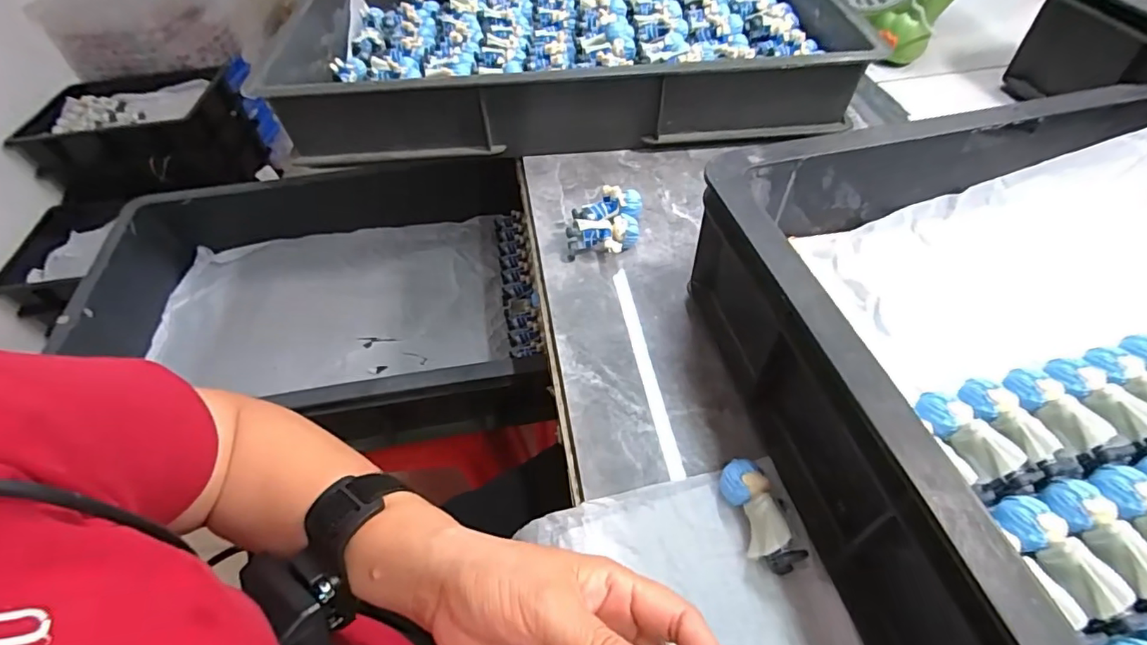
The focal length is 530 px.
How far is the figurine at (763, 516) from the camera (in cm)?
29.3
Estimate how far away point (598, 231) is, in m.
0.425
